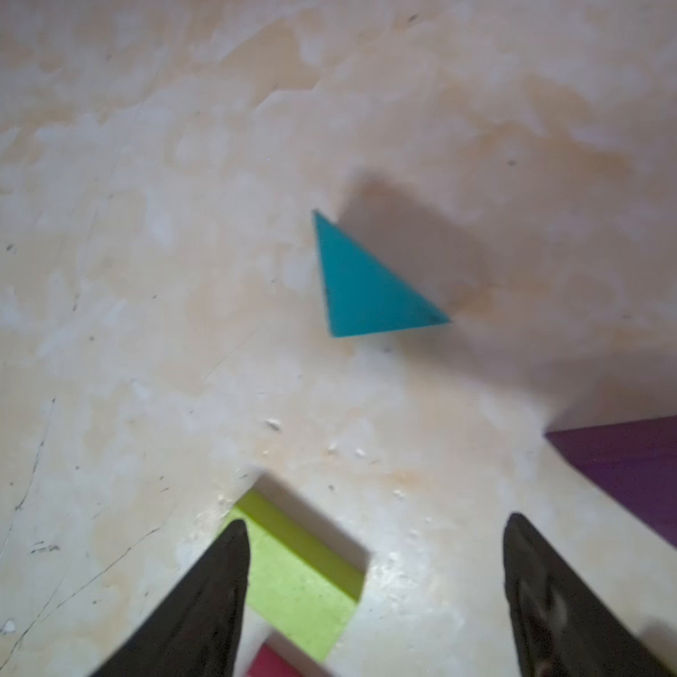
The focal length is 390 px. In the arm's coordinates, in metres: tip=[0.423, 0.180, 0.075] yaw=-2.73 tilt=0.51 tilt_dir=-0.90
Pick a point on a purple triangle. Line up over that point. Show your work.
Purple triangle: pixel (660, 467)
Going straight down, the gripper lands at: (390, 467)
Gap right in the image ≈ 0.084 m
Gap up in the image ≈ 0.013 m
Image right, in the arm's axes = (cos(yaw), sin(yaw)) = (cos(-2.73), sin(-2.73)) = (-0.916, -0.400)
Image up, in the arm's axes = (-sin(yaw), cos(yaw)) = (0.400, -0.916)
Move = gap right · image right + gap up · image up = 0.084 · (-0.916, -0.400) + 0.013 · (0.400, -0.916) = (-0.072, -0.046) m
Goal = tip + move = (0.423, 0.180) + (-0.072, -0.046) = (0.351, 0.134) m
Length of the move = √((-0.072)² + (-0.046)²) = 0.085 m
Lined up before moving (within 0.02 m)? 0.085 ≥ 0.02, so no
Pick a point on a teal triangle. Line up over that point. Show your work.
Teal triangle: pixel (365, 286)
Going straight down, the gripper lands at: (390, 467)
Gap right in the image ≈ -0.006 m
Gap up in the image ≈ 0.065 m
Image right, in the arm's axes = (cos(yaw), sin(yaw)) = (cos(-2.73), sin(-2.73)) = (-0.916, -0.400)
Image up, in the arm's axes = (-sin(yaw), cos(yaw)) = (0.400, -0.916)
Move = gap right · image right + gap up · image up = -0.006 · (-0.916, -0.400) + 0.065 · (0.400, -0.916) = (0.031, -0.057) m
Goal = tip + move = (0.423, 0.180) + (0.031, -0.057) = (0.454, 0.123) m
Length of the move = √(0.031² + (-0.057)²) = 0.065 m
Lined up before moving (within 0.02 m)? 0.065 ≥ 0.02, so no
